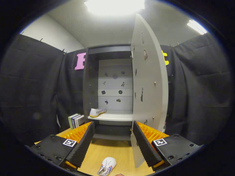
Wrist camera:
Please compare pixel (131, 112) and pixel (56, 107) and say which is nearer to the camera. Pixel (131, 112)
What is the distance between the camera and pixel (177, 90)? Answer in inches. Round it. 26 in
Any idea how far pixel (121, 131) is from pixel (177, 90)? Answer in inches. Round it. 28 in
